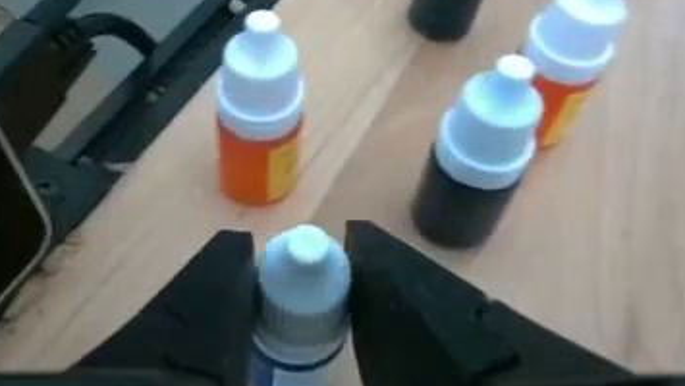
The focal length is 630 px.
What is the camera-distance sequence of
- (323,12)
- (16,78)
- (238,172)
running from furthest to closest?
(323,12) → (238,172) → (16,78)

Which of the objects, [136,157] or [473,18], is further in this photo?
[473,18]

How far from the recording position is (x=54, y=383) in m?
0.034

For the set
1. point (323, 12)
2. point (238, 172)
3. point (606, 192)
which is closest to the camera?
point (238, 172)

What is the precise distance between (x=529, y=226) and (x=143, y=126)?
0.096 m

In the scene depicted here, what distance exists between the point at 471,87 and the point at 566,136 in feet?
0.201

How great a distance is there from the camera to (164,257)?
13.6cm

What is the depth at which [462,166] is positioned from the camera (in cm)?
12.6

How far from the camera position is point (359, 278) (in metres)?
0.096

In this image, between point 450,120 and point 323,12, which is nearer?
point 450,120

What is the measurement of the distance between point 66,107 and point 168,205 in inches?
1.56

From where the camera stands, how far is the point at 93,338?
0.407 ft

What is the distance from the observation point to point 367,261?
0.094 meters

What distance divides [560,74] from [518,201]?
3.1 cm

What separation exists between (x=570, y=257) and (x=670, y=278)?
21 mm

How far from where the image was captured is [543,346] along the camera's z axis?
2.74 inches

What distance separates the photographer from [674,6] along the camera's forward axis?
0.676 feet

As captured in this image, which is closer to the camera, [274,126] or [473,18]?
[274,126]

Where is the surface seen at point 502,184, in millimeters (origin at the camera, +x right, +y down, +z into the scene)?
(30, -2, 128)

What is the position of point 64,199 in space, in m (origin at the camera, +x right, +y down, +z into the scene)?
(-0.063, 0.002, 0.135)

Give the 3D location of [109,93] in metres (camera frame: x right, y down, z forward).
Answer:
(-0.063, -0.026, 0.159)

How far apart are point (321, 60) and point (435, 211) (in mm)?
60

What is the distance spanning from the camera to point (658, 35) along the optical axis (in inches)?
7.75
